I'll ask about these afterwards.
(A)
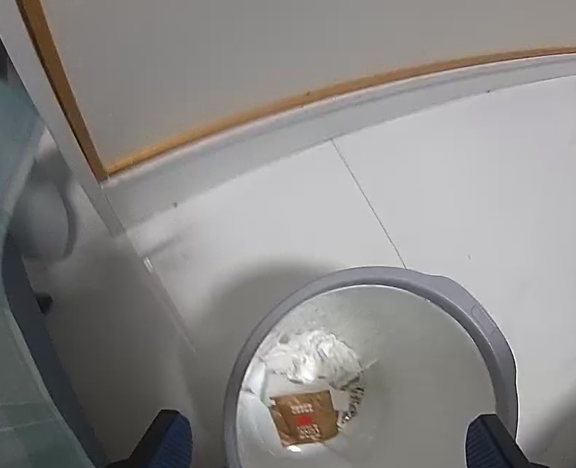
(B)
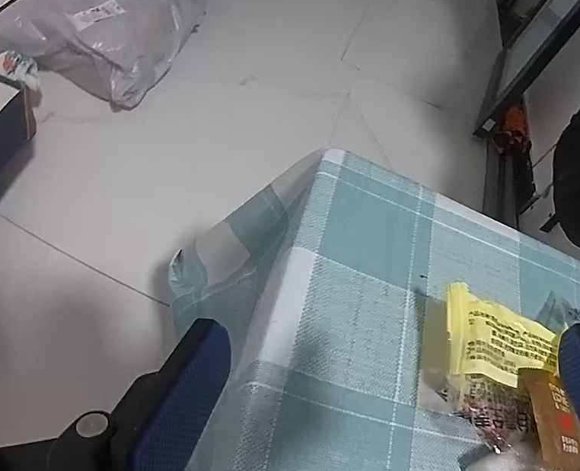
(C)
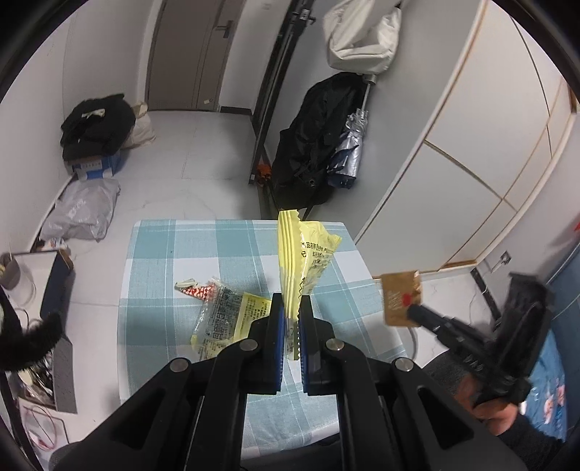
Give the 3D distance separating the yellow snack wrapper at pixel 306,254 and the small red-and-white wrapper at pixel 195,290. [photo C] about 0.223 m
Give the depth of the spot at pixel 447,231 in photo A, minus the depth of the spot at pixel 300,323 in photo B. 0.327 m
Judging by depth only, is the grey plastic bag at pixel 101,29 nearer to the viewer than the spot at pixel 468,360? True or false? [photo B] false
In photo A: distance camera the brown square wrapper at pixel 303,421 about 0.420 m
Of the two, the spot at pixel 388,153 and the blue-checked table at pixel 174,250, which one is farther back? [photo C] the spot at pixel 388,153
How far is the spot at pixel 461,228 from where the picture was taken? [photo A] about 0.572 m
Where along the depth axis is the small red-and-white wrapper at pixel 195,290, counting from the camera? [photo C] about 0.296 m
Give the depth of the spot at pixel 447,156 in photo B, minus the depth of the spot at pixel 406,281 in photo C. 0.856 m
